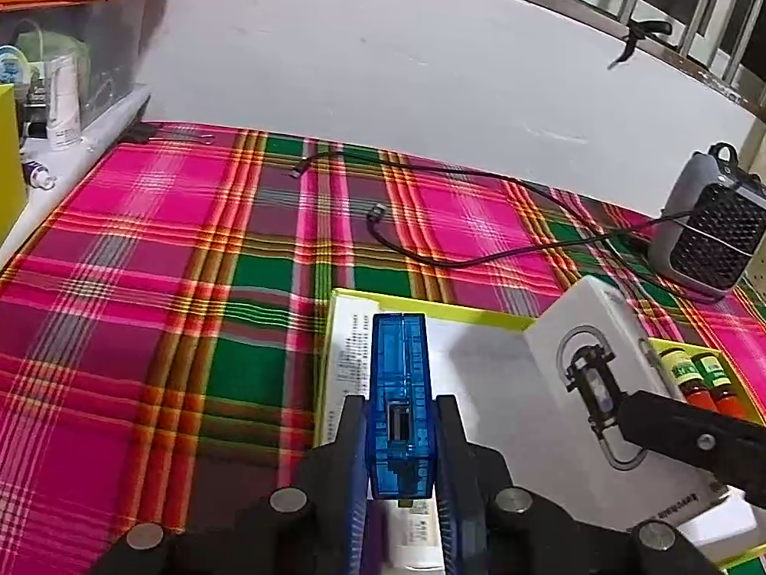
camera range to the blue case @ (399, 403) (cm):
11.7
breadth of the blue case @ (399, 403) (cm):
1.6
